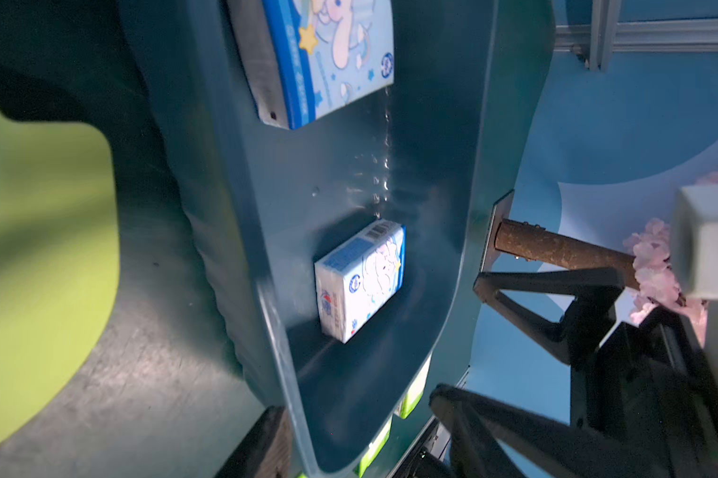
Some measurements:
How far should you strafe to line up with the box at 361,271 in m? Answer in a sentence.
For the fingers to line up with the box at 361,271, the hand should shift 0.007 metres to the left.
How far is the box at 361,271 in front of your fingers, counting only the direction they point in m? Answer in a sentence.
Along the tool axis, the box at 361,271 sits beyond the tool tip by 0.100 metres.
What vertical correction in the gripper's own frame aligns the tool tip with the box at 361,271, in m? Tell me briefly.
Shift 0.025 metres down.
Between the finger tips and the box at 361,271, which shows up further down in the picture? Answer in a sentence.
In the picture, the finger tips appear further down.
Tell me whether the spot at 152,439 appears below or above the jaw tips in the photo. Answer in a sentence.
The spot at 152,439 appears below the jaw tips in the photo.
